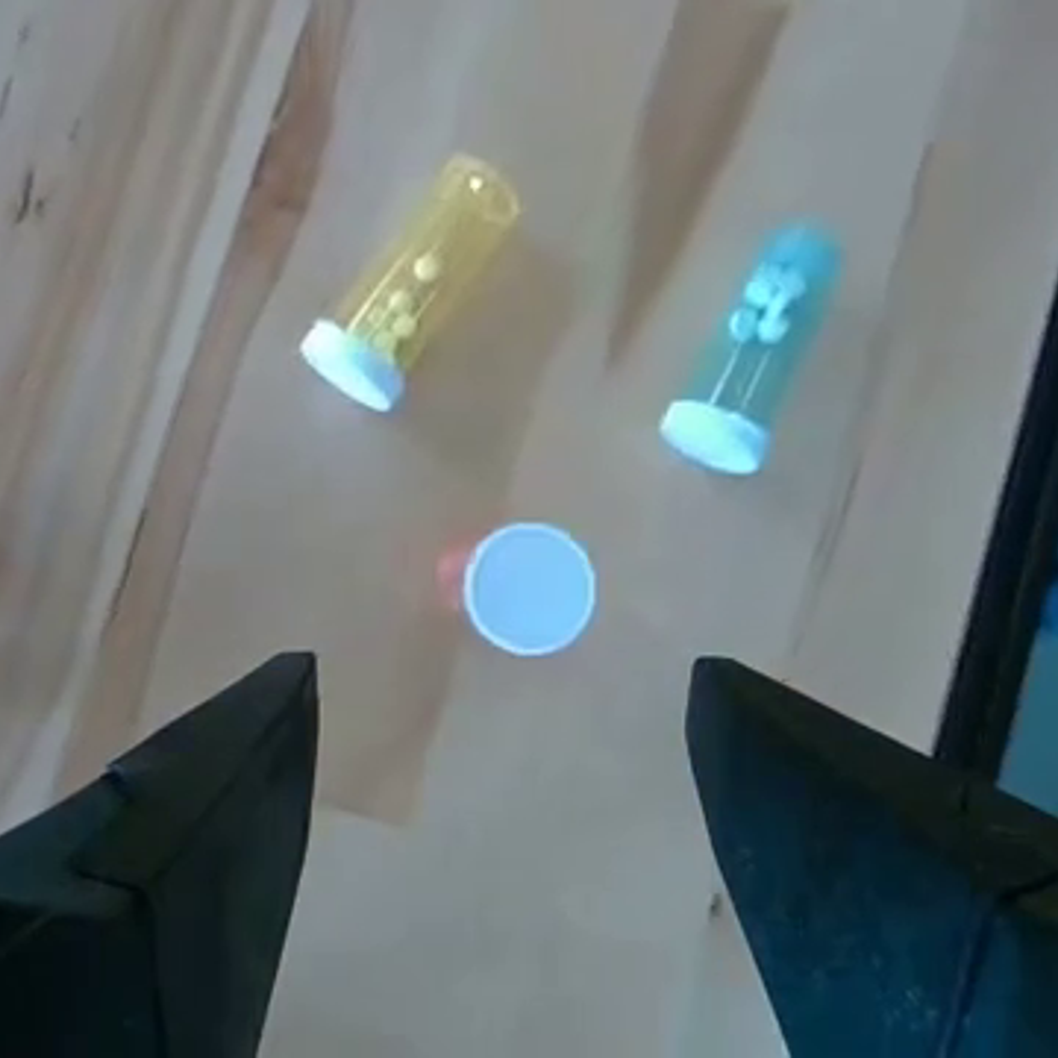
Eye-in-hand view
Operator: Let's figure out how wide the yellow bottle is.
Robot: Roughly 2.4 cm
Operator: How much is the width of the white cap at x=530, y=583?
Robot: Roughly 2.6 cm
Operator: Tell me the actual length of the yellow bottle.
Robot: Roughly 7.2 cm
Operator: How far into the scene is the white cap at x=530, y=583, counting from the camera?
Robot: Roughly 19.2 cm
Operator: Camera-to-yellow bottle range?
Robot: Roughly 22.6 cm
